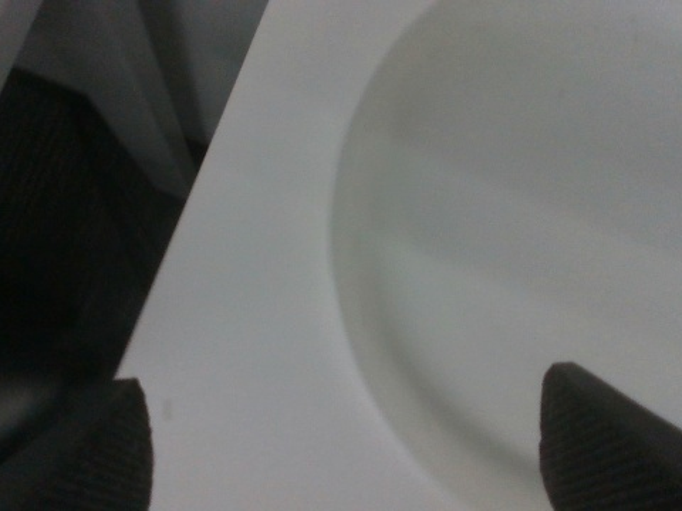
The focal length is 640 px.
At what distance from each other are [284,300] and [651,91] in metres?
0.144

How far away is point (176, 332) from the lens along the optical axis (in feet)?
0.634

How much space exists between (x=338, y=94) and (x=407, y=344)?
3.30 inches

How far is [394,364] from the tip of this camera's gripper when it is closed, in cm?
8.2

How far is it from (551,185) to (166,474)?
0.150 metres

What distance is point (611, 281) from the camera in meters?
0.209

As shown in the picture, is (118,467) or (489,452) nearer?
(118,467)

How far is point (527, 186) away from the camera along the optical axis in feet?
0.691

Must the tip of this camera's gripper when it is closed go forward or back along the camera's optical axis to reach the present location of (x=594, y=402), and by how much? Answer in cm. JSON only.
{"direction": "back", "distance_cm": 2.0}

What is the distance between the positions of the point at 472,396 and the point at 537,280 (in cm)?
4.3

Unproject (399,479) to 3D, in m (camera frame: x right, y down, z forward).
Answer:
(0.018, 0.068, 0.194)

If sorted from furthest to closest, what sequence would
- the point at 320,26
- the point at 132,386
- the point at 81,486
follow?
1. the point at 320,26
2. the point at 132,386
3. the point at 81,486

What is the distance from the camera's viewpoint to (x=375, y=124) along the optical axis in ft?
0.685

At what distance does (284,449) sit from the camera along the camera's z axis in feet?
0.630

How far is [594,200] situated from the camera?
0.699ft

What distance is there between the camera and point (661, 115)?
0.724 feet

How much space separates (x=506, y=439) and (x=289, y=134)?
0.118 meters

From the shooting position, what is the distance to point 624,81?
0.725 feet

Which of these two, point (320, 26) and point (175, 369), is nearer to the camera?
point (175, 369)

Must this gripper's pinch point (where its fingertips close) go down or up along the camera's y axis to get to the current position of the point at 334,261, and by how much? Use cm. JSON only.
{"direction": "up", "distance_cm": 2.7}

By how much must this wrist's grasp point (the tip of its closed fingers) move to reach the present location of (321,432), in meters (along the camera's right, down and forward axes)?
(-0.009, 0.024, 0.075)

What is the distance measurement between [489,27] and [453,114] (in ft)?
0.110

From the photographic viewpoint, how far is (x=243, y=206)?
20.2cm

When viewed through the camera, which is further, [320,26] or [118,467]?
[320,26]

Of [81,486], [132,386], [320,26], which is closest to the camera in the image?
[81,486]

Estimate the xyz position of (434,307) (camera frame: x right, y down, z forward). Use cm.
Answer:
(2.9, 1.6, 20.2)

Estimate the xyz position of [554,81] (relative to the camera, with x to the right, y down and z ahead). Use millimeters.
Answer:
(72, -59, 218)
